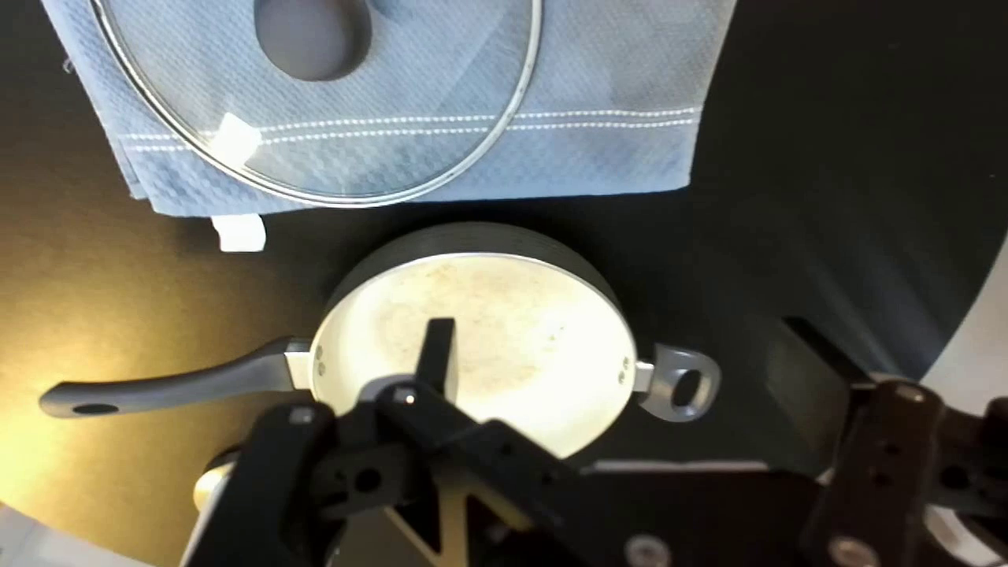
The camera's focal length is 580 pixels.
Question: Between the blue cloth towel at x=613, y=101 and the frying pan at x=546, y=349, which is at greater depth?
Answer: frying pan

